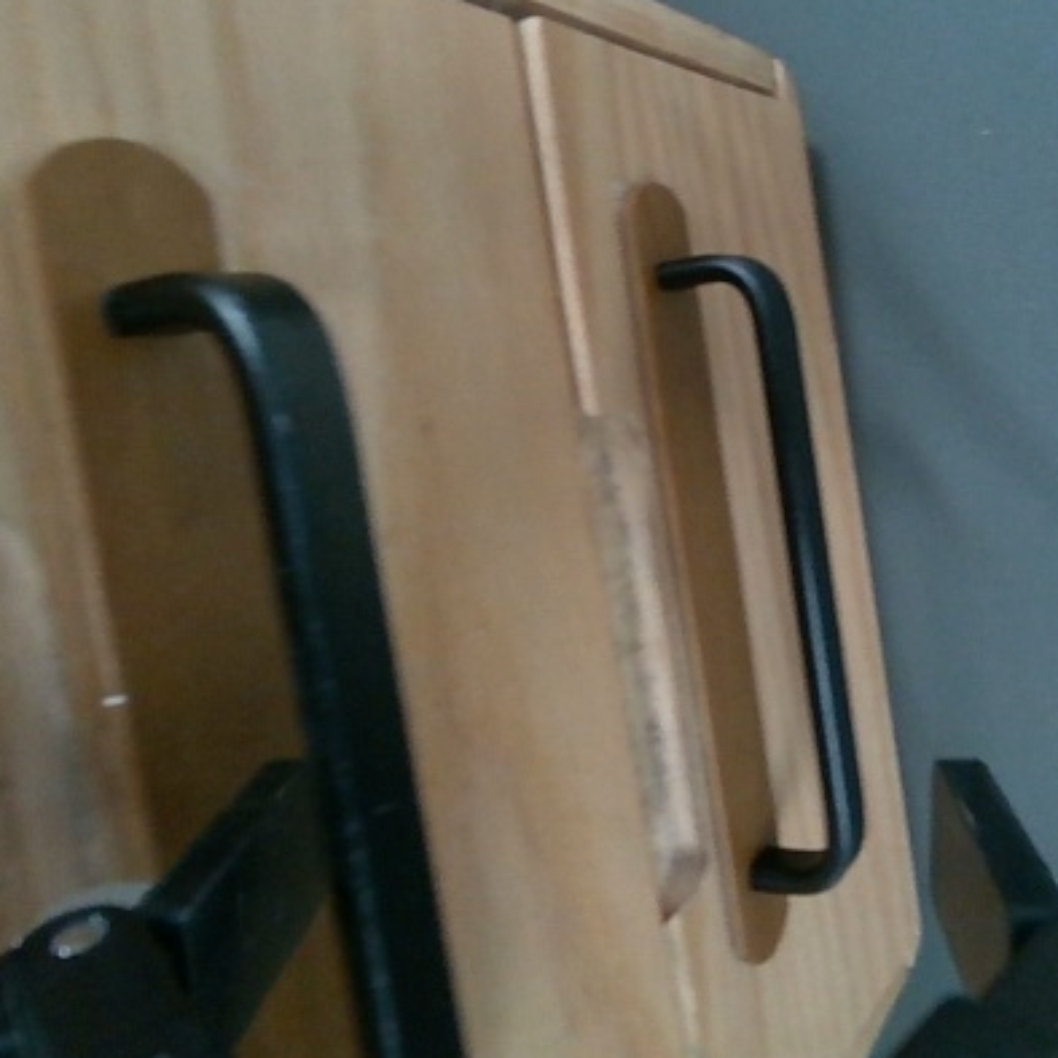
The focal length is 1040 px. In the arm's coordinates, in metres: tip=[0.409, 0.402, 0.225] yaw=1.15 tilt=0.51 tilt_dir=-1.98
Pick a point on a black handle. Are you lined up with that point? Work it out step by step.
Black handle: pixel (320, 584)
Where the gripper would land: (992, 485)
Gap right in the image ≈ -0.014 m
Gap up in the image ≈ 0.040 m (measured in the arm's xy plane; from this camera angle, the point appears below the landing spot)
Image right, in the arm's axes = (cos(yaw), sin(yaw)) = (cos(1.15), sin(1.15)) = (0.408, 0.913)
Image up, in the arm's axes = (-sin(yaw), cos(yaw)) = (-0.913, 0.408)
Move = gap right × image right + gap up × image up = -0.014 × (0.408, 0.913) + 0.040 × (-0.913, 0.408) = (-0.042, 0.004) m
Goal = tip + move = (0.409, 0.402) + (-0.042, 0.004) = (0.367, 0.406) m
Length of the move = √((-0.042)² + 0.004²) = 0.042 m
Lined up (within 0.02 m)? 0.042 ≥ 0.02, so no
